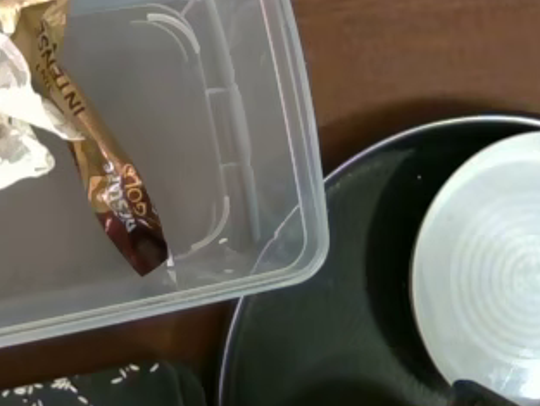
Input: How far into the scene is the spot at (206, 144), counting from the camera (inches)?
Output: approx. 13.8 in
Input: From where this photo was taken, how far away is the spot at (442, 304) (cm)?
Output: approx. 38.0 cm
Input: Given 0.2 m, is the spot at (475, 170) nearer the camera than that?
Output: nope
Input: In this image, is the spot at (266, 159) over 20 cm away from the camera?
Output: yep
